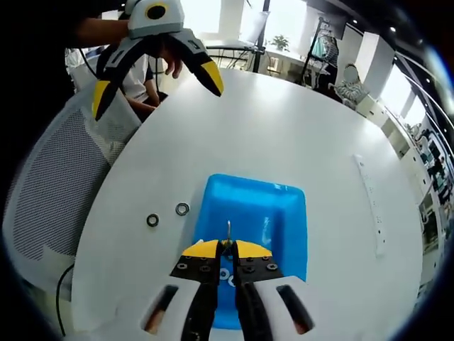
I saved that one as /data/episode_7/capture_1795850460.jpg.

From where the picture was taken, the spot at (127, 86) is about 60 cm away.
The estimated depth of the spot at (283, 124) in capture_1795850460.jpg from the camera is 35 cm.
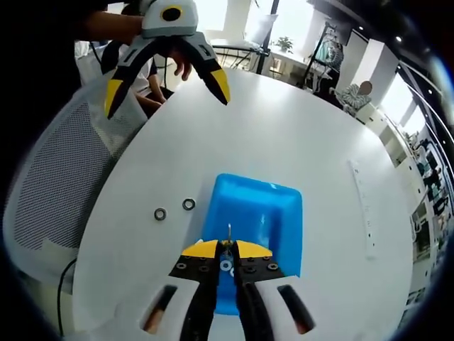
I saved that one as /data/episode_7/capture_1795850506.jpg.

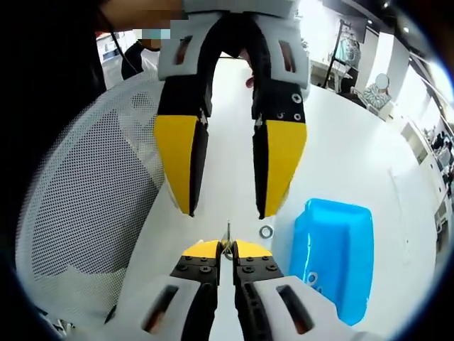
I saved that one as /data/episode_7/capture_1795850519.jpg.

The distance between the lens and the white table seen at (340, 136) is 31 cm.
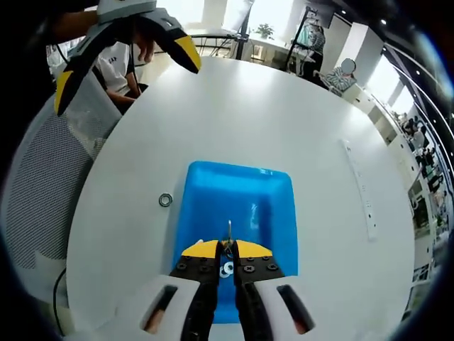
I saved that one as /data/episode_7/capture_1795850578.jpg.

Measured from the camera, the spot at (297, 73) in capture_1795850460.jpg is 199 cm away.
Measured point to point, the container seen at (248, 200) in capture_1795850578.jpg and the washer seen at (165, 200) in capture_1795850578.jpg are 12 cm apart.
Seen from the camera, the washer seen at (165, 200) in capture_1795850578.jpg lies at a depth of 19 cm.
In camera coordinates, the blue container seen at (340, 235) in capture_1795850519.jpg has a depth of 17 cm.
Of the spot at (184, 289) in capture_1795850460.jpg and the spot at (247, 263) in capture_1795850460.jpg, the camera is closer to the spot at (184, 289) in capture_1795850460.jpg.
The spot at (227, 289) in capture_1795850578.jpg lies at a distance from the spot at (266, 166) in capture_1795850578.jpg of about 19 cm.
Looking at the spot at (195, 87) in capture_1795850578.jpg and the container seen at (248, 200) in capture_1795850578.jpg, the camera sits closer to the container seen at (248, 200) in capture_1795850578.jpg.
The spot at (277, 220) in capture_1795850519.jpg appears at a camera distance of 19 cm.
